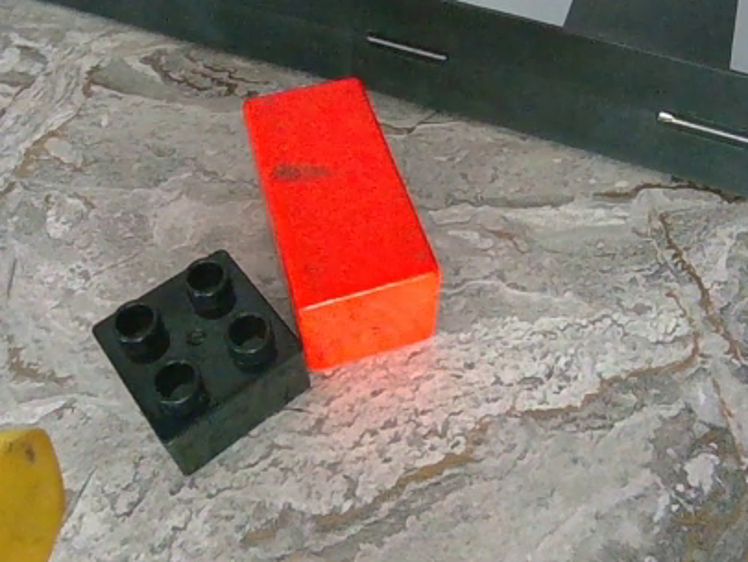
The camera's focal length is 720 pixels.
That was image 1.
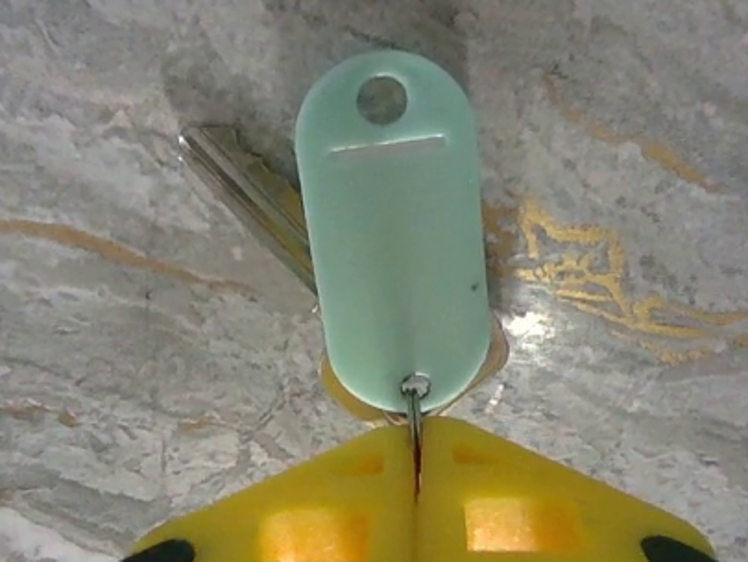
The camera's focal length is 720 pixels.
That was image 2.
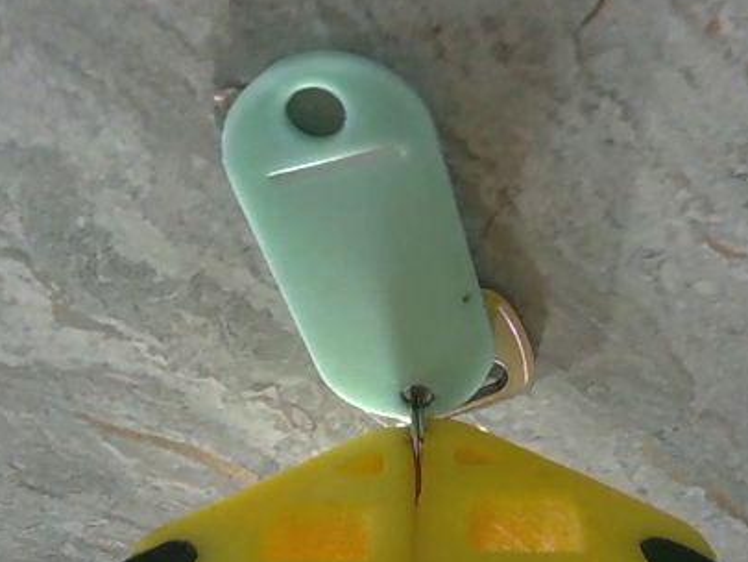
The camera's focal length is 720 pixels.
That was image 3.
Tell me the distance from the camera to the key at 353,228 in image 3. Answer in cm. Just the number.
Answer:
7.5
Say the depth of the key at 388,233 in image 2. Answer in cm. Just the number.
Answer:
9.1
